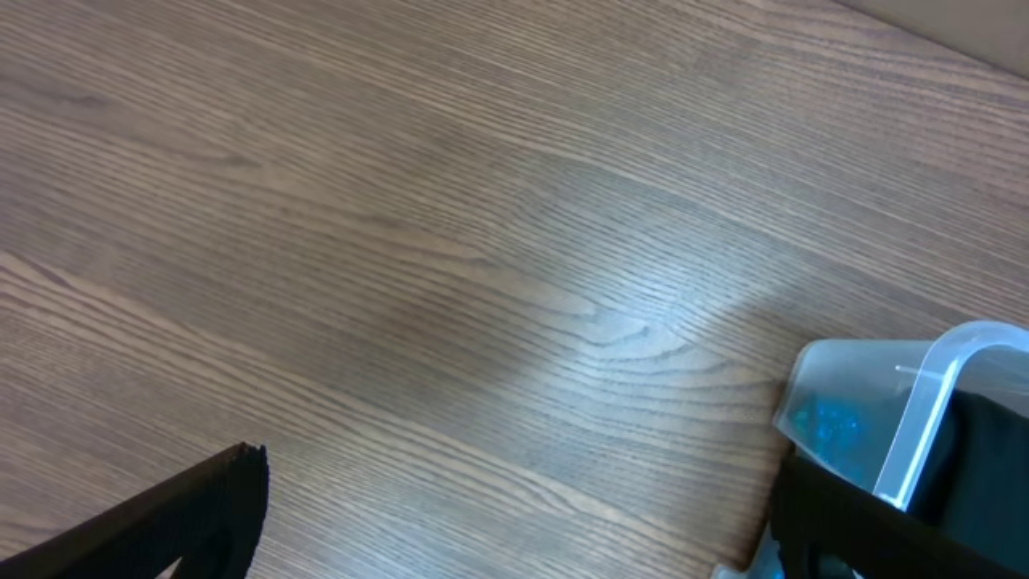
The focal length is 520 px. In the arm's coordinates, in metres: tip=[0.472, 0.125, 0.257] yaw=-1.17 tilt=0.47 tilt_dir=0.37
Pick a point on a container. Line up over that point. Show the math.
Container: pixel (862, 407)
Going straight down, the gripper lands at: (509, 346)
Error right in the picture ~ 0.198 m
Error up in the picture ~ -0.025 m
Picture right, in the arm's axes = (cos(yaw), sin(yaw)) = (cos(-1.17), sin(-1.17)) = (0.390, -0.921)
Picture up, in the arm's axes = (-sin(yaw), cos(yaw)) = (0.921, 0.390)
Move = error right * picture right + error up * picture up = 0.198 * (0.390, -0.921) + (-0.025) * (0.921, 0.390) = (0.054, -0.192) m
New position = tip + move = (0.472, 0.125) + (0.054, -0.192) = (0.526, -0.067) m
Length of the move = sqrt(0.054**2 + (-0.192)**2) = 0.199 m
Lined up before the move (within 0.02 m)? 0.199 >= 0.02, so no
